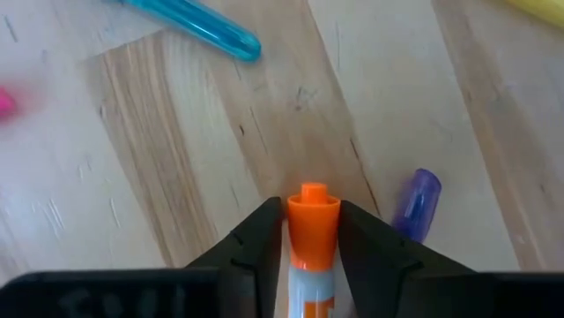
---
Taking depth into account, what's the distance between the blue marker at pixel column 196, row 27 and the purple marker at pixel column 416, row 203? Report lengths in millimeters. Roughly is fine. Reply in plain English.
The vector from the blue marker at pixel column 196, row 27 to the purple marker at pixel column 416, row 203 has a length of 101 mm.
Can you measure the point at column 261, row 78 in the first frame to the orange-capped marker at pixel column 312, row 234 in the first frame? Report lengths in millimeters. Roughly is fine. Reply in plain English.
The vector from the point at column 261, row 78 in the first frame to the orange-capped marker at pixel column 312, row 234 in the first frame has a length of 59 mm.
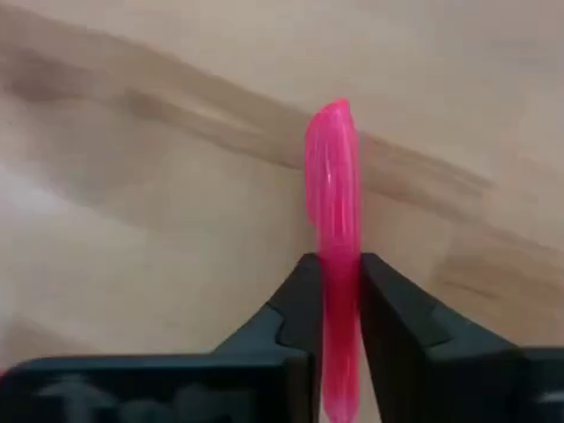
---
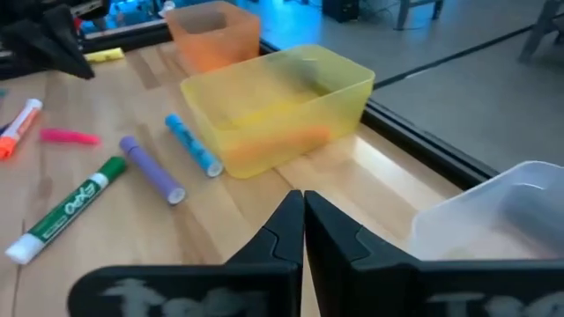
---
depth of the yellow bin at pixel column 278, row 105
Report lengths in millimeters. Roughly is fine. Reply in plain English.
The depth of the yellow bin at pixel column 278, row 105 is 393 mm.
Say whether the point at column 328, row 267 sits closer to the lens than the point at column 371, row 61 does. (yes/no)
Yes
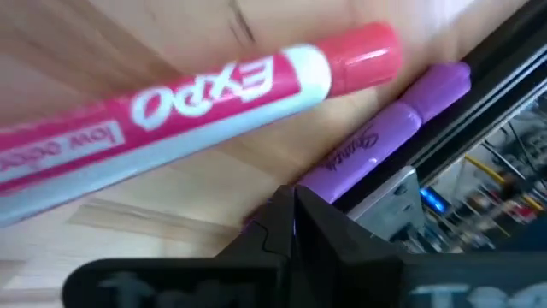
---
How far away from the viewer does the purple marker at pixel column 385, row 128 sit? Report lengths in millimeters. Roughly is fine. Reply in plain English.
Relative to the camera, the purple marker at pixel column 385, row 128 sits at a depth of 112 mm.
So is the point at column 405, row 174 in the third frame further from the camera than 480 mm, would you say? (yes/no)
No
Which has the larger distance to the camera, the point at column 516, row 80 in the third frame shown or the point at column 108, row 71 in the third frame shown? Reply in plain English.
Of the point at column 516, row 80 in the third frame shown and the point at column 108, row 71 in the third frame shown, the one sitting further away is the point at column 516, row 80 in the third frame shown.
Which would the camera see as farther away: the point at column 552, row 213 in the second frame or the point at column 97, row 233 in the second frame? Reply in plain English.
As for the point at column 552, row 213 in the second frame and the point at column 97, row 233 in the second frame, the farther away is the point at column 97, row 233 in the second frame.
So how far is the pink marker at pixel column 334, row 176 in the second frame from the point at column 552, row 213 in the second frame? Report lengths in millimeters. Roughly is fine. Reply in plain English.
The pink marker at pixel column 334, row 176 in the second frame and the point at column 552, row 213 in the second frame are 65 mm apart.
